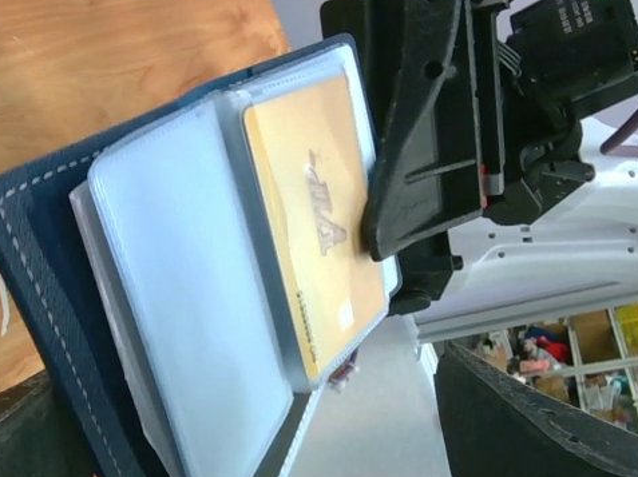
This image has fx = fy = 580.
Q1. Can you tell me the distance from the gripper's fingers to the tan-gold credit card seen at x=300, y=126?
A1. 6.9 cm.

